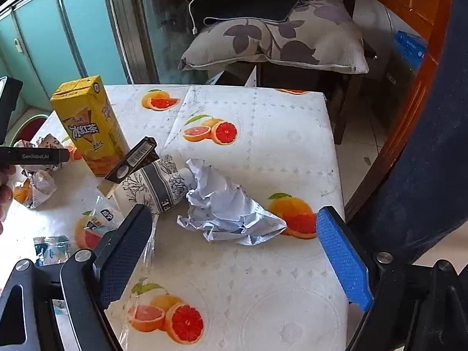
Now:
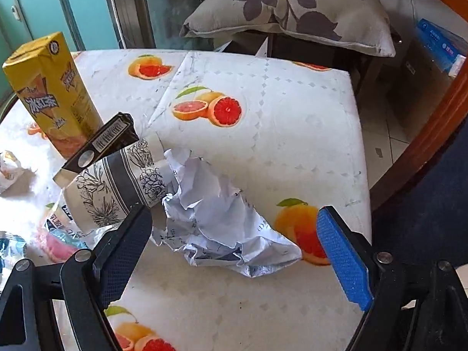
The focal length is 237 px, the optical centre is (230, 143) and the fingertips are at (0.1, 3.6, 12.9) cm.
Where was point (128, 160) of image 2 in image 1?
[160, 169]
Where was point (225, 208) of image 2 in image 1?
[230, 199]
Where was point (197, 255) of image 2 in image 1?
[213, 230]
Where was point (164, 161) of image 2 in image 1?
[185, 168]
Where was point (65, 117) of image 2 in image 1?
[103, 140]
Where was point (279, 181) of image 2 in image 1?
[269, 181]
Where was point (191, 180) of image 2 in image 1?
[205, 180]
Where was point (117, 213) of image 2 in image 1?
[152, 207]
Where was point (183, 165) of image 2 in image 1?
[201, 169]
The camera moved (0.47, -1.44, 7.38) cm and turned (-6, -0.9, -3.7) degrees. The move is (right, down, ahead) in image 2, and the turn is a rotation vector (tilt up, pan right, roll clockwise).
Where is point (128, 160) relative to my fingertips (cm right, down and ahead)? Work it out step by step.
Match in image 1: (160, 169)
Lens distortion: small
With the camera's turn undone = (160, 169) rotated by (6, 0.9, 3.7) degrees = (164, 140)
Shift in x = 164 - 128 = 36 px
Pixels from centre = 164 - 230 = -66 px
Depth = (focal length * move right - pixels from centre * move ahead) / shift = (237 * 0.47 - (-66) * 7.38) / 36 = (111.39 - (-487.08)) / 36 = 598.47 / 36 = 16.6 cm
Right of the camera: about -7.6 cm
Down from the camera: about 1.3 cm
From the fingertips = (right, down, depth) - fingertips = (-7.6, 1.3, 16.6) - (0.1, 3.6, 12.9) = (-7.7, -2.3, 3.7) cm
Between the fingers? no
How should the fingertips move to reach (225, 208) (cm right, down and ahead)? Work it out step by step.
Match in image 1: (230, 199)
Lens distortion: small
With the camera's turn undone = (230, 199) rotated by (6, 0.9, 3.7) degrees = (231, 173)
Shift in y = 173 - 208 = -35 px
Pixels from centre = 173 - 143 = 30 px
Depth = (focal length * move down - pixels from centre * move ahead) / shift = (237 * (-1.44) - 30 * 7.38) / (-35) = (-341.28 - 221.4) / (-35) = -562.68 / (-35) = 16.1 cm
Right of the camera: about -0.4 cm
Down from the camera: about 4.6 cm
From the fingertips = (right, down, depth) - fingertips = (-0.4, 4.6, 16.1) - (0.1, 3.6, 12.9) = (-0.5, 1.0, 3.2) cm
Between the fingers? no
